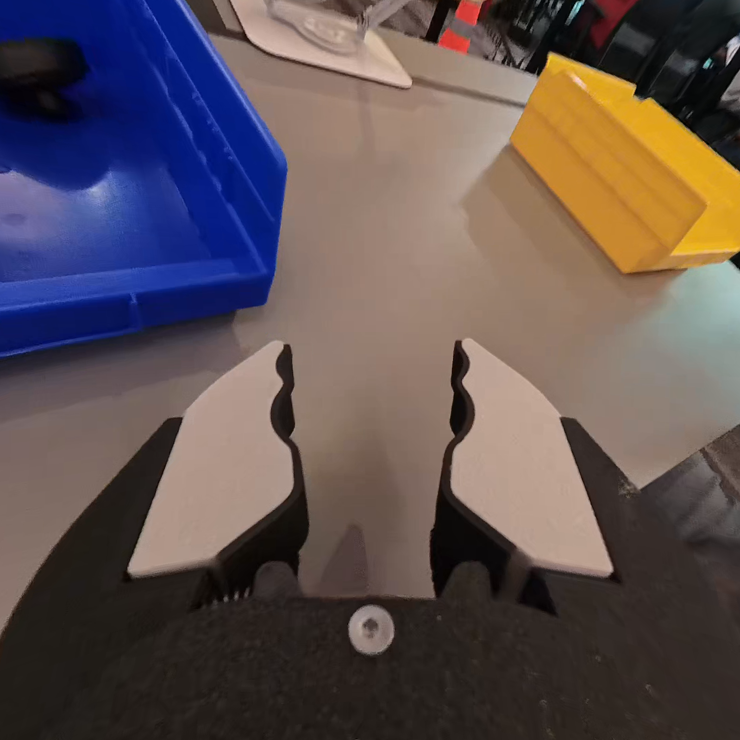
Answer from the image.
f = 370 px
Of the bench at column 389, row 224 and the surface at column 572, row 710, nearest the camera position is the surface at column 572, row 710.
From the surface at column 322, row 552 to the surface at column 572, row 710 it is 15.1 cm.
Comparing the blue bin at column 202, row 119 and the surface at column 553, row 215, the smaller distance from the camera belongs to the blue bin at column 202, row 119.
Measured point to point, the bench at column 389, row 224 and the surface at column 331, row 242 are 7.0 cm apart.
The distance between the lens and the surface at column 498, row 524 is 6.6 cm.
As the crow flies, the blue bin at column 202, row 119 to the black lid at column 23, row 65 is 12.3 cm.
The direct distance between the surface at column 699, row 526 and the surface at column 606, row 439 works out to 17.1 cm.
